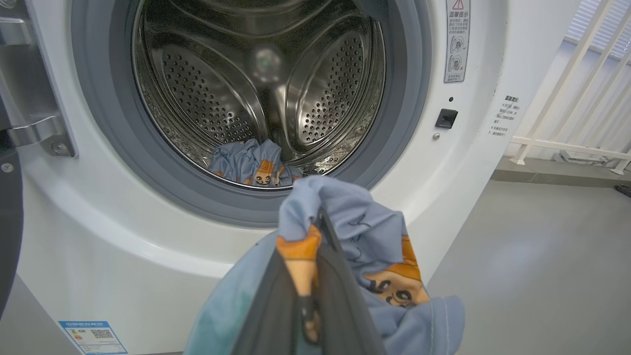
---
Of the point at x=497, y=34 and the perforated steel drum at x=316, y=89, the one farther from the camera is the perforated steel drum at x=316, y=89.
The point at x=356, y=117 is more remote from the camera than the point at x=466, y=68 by 15 in.
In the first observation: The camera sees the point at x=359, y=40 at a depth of 21 in.
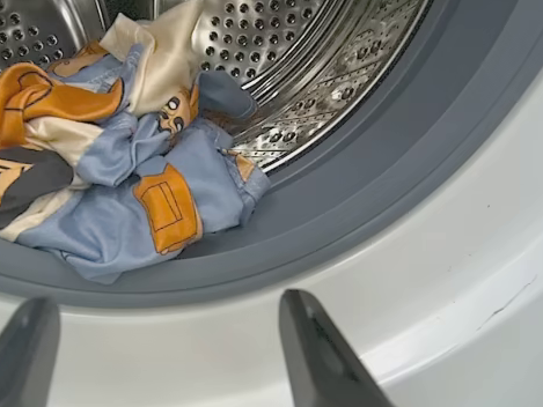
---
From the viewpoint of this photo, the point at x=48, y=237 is 9 in away.
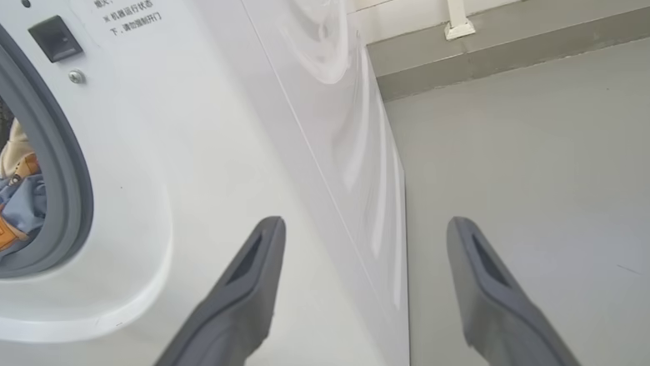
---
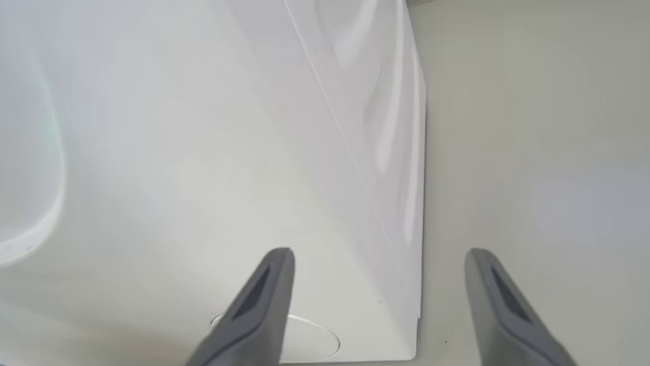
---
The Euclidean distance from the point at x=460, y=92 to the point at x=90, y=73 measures 21 in.
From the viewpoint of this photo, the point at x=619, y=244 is 15 in away.
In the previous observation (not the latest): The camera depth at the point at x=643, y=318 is 17 in.
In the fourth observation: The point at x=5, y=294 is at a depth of 15 in.
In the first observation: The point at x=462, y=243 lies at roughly 32 in from the camera.
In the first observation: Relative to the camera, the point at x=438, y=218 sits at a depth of 13 in.
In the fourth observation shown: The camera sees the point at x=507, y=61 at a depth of 25 in.
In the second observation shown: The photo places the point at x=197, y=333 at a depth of 11 in.
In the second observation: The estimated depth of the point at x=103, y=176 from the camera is 9 in.
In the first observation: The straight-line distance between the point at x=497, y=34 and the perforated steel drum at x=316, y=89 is 16 in.
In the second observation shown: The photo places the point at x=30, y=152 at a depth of 9 in.
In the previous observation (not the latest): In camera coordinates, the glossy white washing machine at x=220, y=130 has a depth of 9 in.
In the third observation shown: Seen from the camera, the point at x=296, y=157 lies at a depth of 11 in.
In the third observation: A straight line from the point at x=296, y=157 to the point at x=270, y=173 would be 1 in long.
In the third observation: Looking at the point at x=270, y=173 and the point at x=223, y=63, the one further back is the point at x=270, y=173.
